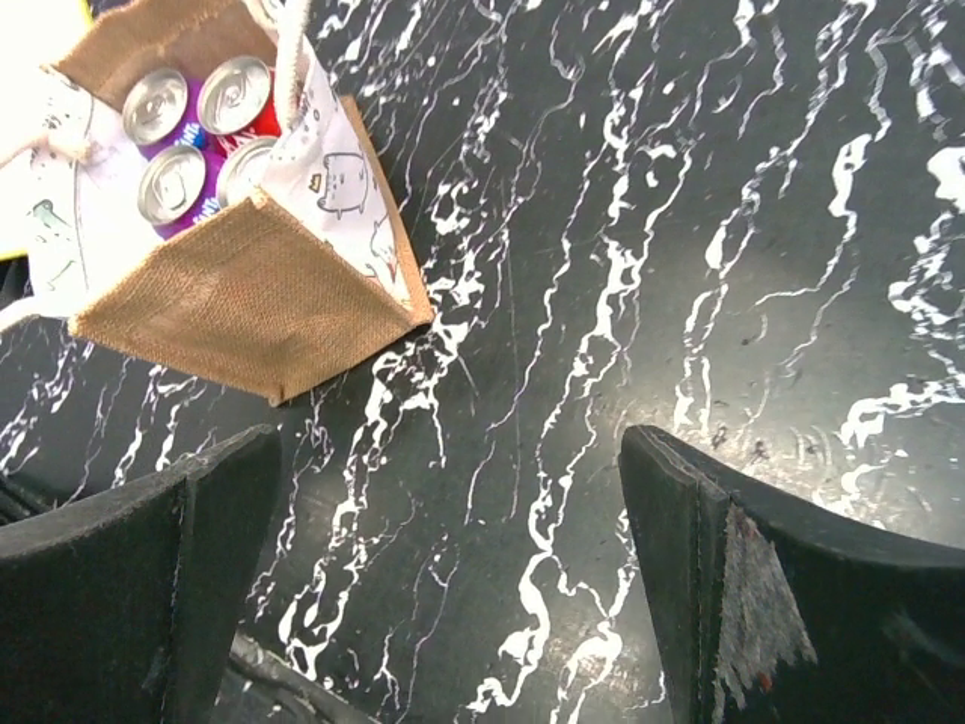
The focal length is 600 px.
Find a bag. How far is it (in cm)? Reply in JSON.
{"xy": [287, 287], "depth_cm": 33.2}
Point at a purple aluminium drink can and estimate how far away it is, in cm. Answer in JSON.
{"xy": [178, 181], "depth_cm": 35.8}
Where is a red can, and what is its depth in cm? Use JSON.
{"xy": [235, 109], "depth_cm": 35.5}
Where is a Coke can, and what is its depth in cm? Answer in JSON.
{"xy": [235, 169], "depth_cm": 33.7}
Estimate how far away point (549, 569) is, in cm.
34.3
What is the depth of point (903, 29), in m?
0.35
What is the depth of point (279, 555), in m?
0.40
